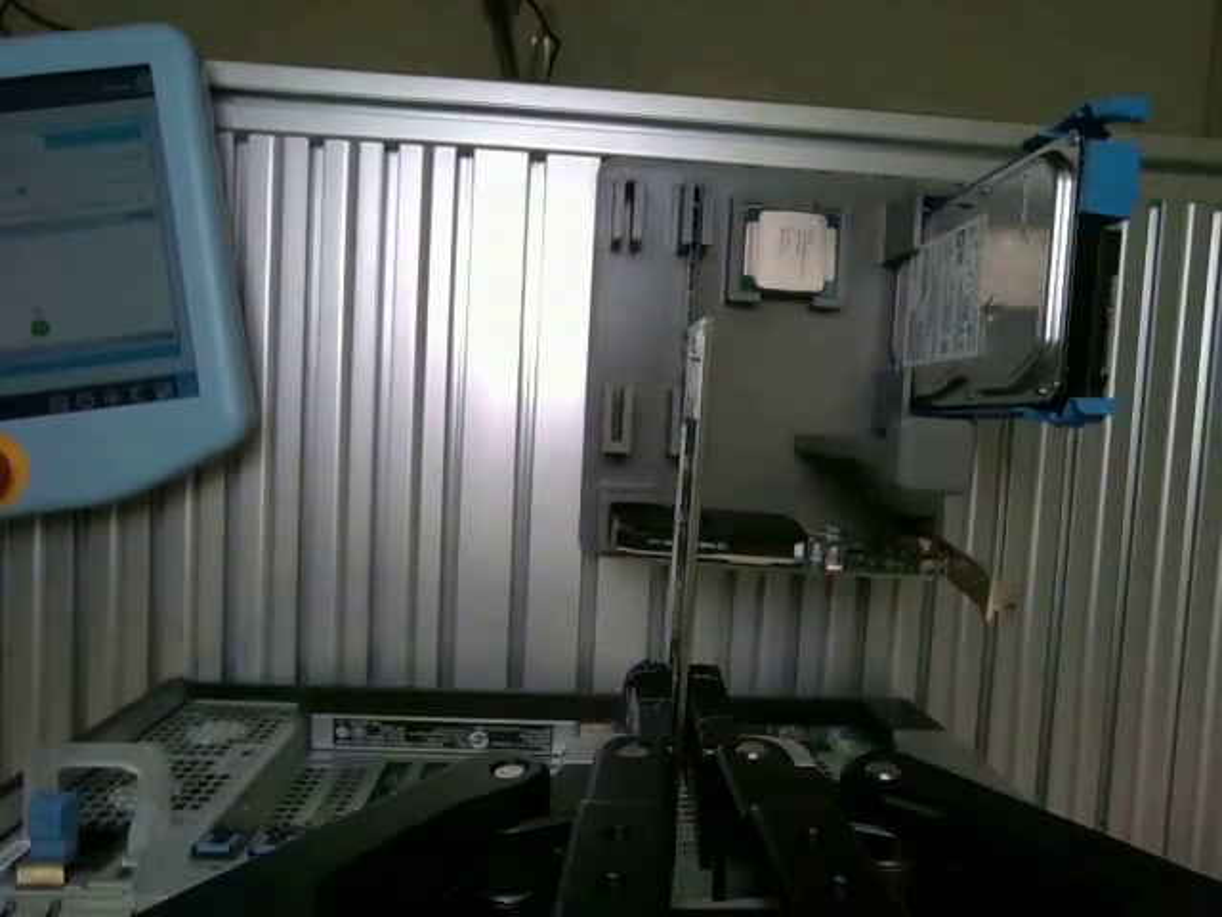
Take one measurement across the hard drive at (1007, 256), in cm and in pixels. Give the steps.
Actual span ≈ 10.0 cm
Opposite edges: (1007, 167), (1007, 407)
Span in pixels = 407 - 167 = 240 px
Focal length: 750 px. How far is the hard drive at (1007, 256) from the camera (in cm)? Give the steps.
Distance = focal length · actual span / span in pixels = 750 · 10.0 / 240 = 31.2 cm
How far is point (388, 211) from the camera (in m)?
0.404
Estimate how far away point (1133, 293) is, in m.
0.433
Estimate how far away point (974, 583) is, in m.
0.324
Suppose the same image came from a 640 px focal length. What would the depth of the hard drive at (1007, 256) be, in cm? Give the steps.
Distance = focal length · actual span / span in pixels = 640 · 10.0 / 240 = 26.7 cm
